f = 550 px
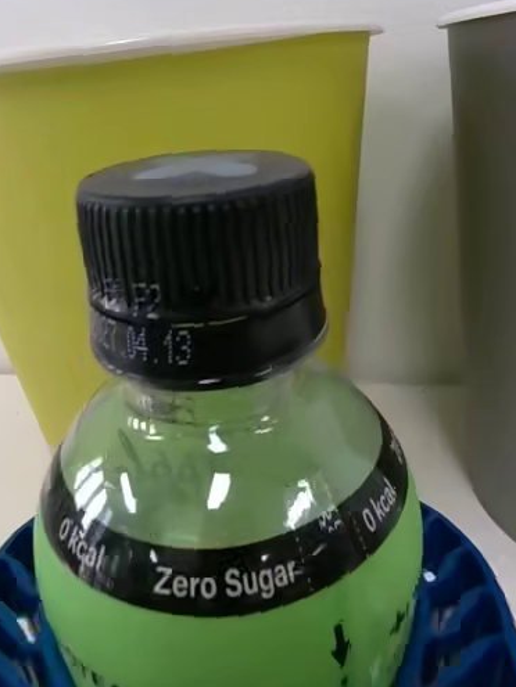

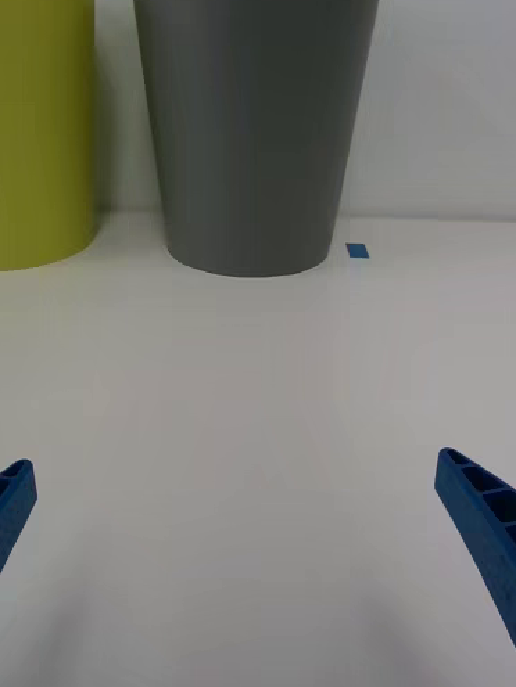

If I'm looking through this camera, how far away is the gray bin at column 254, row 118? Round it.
39 cm
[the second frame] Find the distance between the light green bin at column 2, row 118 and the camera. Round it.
39 cm
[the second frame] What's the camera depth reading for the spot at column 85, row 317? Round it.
39 cm
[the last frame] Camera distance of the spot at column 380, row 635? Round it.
20 cm
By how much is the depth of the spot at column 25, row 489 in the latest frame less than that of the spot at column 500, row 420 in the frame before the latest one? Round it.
10 cm
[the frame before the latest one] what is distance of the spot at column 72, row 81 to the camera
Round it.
15 cm
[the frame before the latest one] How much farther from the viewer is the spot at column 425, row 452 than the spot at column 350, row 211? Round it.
10 cm
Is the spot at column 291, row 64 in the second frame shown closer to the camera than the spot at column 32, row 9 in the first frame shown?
no
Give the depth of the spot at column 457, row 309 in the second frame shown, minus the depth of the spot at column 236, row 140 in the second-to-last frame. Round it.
26 cm
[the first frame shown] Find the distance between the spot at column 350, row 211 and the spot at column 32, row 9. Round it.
24 cm
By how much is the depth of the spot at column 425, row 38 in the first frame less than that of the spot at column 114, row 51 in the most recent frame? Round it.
23 cm
